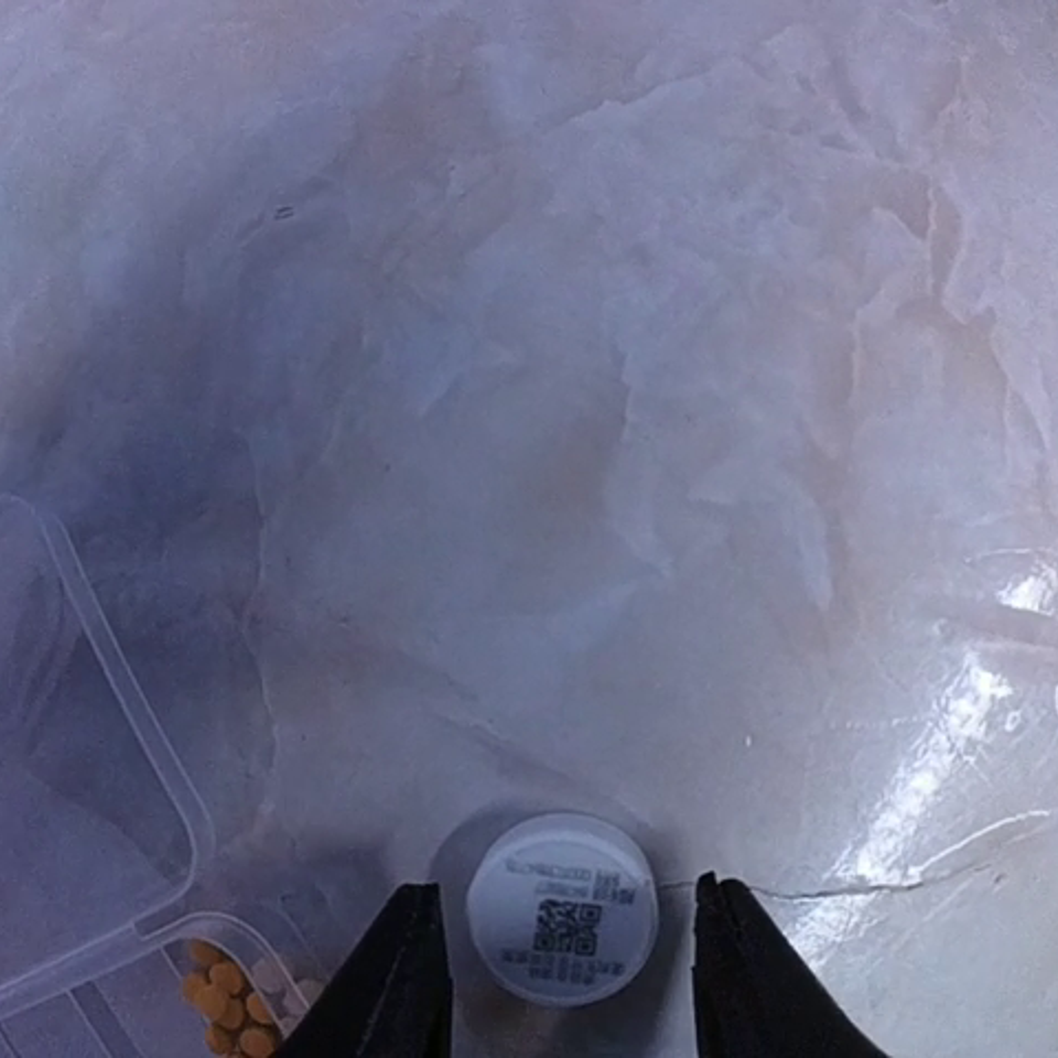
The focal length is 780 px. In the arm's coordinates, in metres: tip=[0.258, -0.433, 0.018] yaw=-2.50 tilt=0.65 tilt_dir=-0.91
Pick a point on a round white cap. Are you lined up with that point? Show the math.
Round white cap: pixel (563, 909)
Going straight down, the gripper lands at: (570, 904)
Gap right in the picture ~ -0.001 m
Gap up in the picture ~ -0.001 m
Picture right, in the arm's axes = (cos(yaw), sin(yaw)) = (cos(-2.50), sin(-2.50)) = (-0.801, -0.598)
Picture up, in the arm's axes = (-sin(yaw), cos(yaw)) = (0.598, -0.801)
Move = gap right * picture right + gap up * picture up = -0.001 * (-0.801, -0.598) + (-0.001) * (0.598, -0.801) = (0.000, 0.001) m
Goal = tip + move = (0.258, -0.433) + (0.000, 0.001) = (0.258, -0.432) m
Distance to move = sqrt(0.000**2 + 0.001**2) = 0.001 m
Lined up (within 0.02 m)? 0.001 < 0.02, so yes
